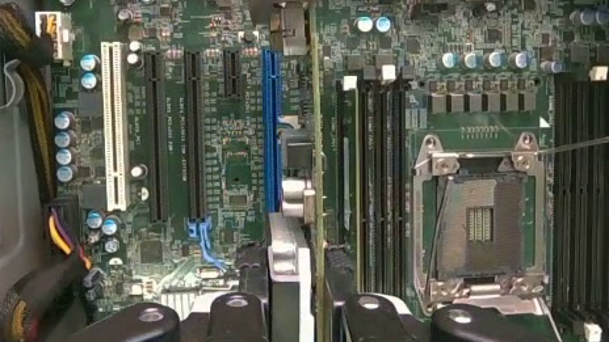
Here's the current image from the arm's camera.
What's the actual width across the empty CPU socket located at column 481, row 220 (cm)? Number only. 7.7
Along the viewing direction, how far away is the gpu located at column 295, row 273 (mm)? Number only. 134
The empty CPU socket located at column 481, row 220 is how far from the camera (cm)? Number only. 28.7
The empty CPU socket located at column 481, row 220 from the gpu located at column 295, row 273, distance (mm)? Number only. 191
